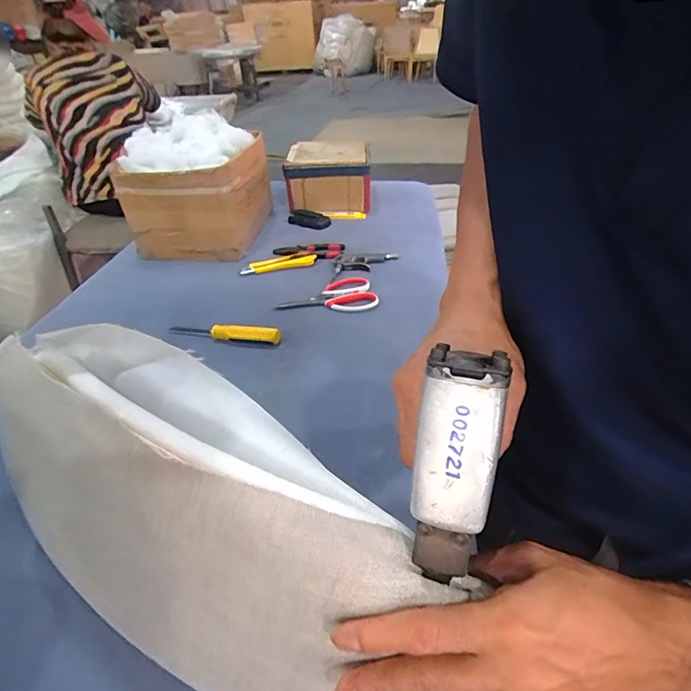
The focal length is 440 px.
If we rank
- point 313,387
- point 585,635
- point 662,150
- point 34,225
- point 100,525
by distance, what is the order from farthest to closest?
1. point 34,225
2. point 313,387
3. point 100,525
4. point 585,635
5. point 662,150

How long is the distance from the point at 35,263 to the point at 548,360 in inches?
87.94

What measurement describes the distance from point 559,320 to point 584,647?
172 millimetres

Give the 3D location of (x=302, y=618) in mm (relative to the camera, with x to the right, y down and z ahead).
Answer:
(-25, 159, 254)

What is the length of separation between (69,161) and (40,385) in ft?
5.970

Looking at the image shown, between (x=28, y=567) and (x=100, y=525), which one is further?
(x=28, y=567)

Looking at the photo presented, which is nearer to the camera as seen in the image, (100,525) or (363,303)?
(100,525)

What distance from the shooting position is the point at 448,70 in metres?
0.344

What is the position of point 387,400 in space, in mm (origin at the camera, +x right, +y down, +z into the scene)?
(59, 77, 612)

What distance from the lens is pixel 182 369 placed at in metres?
0.364

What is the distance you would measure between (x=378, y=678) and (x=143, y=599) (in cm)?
19.0

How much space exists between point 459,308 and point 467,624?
0.188 meters

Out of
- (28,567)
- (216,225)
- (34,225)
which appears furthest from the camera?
(34,225)

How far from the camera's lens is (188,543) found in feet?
0.894

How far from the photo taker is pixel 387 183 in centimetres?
128.0

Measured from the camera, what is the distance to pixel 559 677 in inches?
8.36

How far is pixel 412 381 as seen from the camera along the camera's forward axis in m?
0.279

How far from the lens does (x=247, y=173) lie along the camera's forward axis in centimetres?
92.5

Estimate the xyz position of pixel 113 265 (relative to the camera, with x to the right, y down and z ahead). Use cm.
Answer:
(-50.3, -17.4, 94.6)

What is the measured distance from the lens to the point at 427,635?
22.0 cm

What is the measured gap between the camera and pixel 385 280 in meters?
0.874

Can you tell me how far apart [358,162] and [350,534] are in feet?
3.290

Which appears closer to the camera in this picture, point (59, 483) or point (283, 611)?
point (283, 611)
